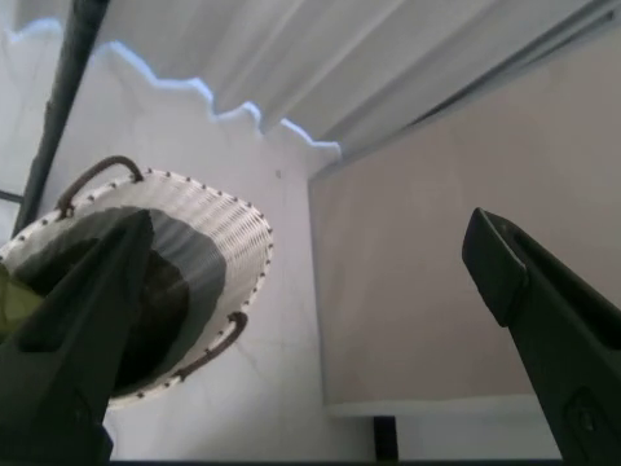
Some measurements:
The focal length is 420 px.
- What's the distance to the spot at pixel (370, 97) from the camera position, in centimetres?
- ~137.6 centimetres
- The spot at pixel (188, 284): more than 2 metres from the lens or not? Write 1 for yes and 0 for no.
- 0
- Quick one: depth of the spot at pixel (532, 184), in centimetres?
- ~102.7 centimetres
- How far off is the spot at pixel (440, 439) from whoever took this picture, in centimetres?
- ~114.2 centimetres
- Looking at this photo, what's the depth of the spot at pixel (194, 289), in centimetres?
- ~97.4 centimetres
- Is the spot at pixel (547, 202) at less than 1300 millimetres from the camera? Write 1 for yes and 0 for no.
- 1
